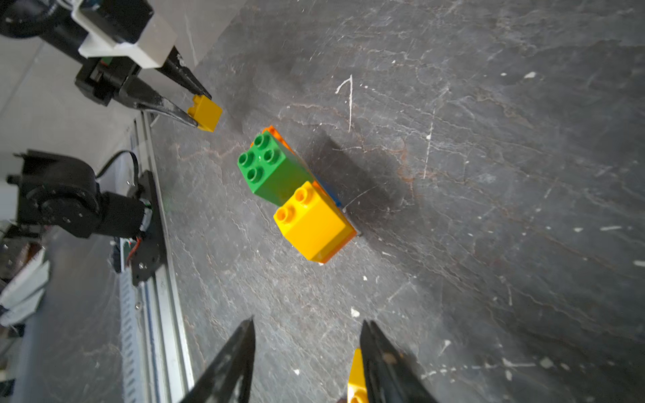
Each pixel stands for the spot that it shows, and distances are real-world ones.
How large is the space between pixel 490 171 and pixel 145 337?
1.418ft

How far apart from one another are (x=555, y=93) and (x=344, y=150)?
16.2 cm

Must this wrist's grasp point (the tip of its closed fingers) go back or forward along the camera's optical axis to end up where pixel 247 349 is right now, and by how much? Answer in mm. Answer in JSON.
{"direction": "back", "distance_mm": 17}

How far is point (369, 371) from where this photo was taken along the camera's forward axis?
0.257 ft

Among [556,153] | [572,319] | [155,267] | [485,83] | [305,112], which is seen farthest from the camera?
[155,267]

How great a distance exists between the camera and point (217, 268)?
0.28m

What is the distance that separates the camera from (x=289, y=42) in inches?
13.15

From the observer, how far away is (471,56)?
0.20m

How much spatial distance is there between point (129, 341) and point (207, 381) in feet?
1.23

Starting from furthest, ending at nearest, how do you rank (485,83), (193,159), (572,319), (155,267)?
(193,159) > (155,267) > (485,83) > (572,319)

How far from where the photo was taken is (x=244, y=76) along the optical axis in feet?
1.21

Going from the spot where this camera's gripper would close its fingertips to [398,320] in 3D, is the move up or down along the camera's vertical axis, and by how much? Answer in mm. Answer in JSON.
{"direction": "down", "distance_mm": 34}

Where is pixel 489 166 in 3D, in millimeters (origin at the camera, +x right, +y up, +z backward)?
(136, 25, -172)

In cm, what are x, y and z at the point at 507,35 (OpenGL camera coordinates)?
(16.6, 13.1, -19.0)

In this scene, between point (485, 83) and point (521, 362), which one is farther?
point (485, 83)

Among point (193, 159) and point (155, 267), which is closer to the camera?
point (155, 267)

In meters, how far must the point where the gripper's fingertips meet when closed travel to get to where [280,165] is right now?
0.09

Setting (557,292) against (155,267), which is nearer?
(557,292)

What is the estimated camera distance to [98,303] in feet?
1.29

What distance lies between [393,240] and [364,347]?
0.12 m

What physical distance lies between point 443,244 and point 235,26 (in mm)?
490

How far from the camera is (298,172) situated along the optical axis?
0.15 m

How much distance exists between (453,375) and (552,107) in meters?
0.19

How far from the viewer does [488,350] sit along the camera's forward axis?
14.5cm

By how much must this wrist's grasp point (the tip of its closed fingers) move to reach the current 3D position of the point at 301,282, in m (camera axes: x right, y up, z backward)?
(-0.010, -0.023, -0.126)

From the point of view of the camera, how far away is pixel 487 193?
6.60 inches

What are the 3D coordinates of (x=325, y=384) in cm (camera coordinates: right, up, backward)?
(1.2, -14.0, -18.6)
